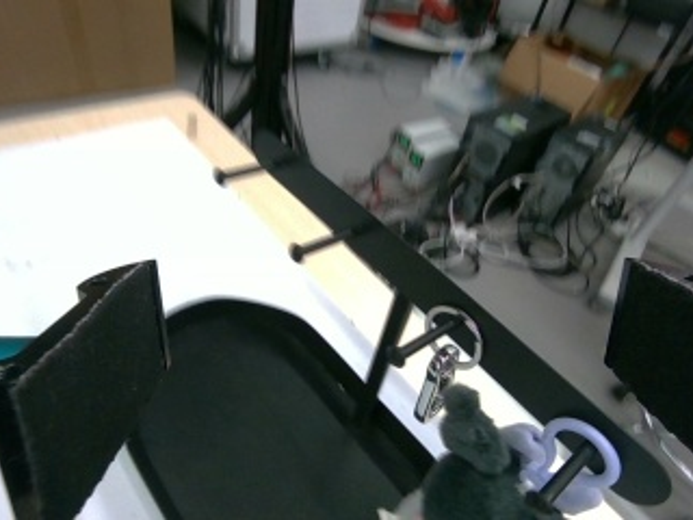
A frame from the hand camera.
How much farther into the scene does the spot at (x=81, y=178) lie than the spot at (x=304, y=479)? 0.18 m
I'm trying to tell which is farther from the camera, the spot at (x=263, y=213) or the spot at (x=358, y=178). the spot at (x=358, y=178)
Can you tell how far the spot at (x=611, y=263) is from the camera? 1.65 m
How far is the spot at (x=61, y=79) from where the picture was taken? 1.73 m
